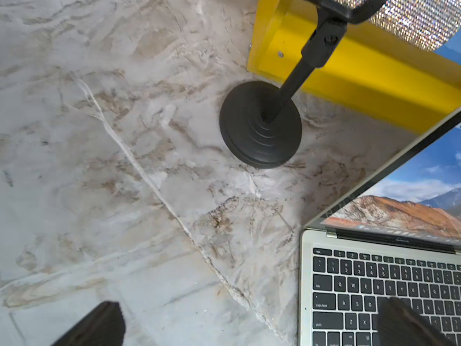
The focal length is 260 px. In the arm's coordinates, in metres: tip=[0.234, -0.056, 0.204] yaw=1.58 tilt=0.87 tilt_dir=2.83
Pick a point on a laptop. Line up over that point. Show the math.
Laptop: at (389, 285)
Where the gripper would land: (185, 281)
Error right in the image ≈ 0.260 m
Error up in the image ≈ -0.008 m
Image right, in the arm's axes = (cos(yaw), sin(yaw)) = (cos(1.58), sin(1.58)) = (-0.009, 1.000)
Image up, in the arm's axes = (-sin(yaw), cos(yaw)) = (-1.000, -0.009)
Move = error right * image right + error up * image up = 0.260 * (-0.009, 1.000) + (-0.008) * (-1.000, -0.009) = (0.006, 0.260) m
New position = tip + move = (0.234, -0.056) + (0.006, 0.260) = (0.240, 0.204) m
Length of the move = sqrt(0.006^2 + 0.260^2) = 0.260 m
Already lined up (within 0.02 m)? 0.260 >= 0.02, so no
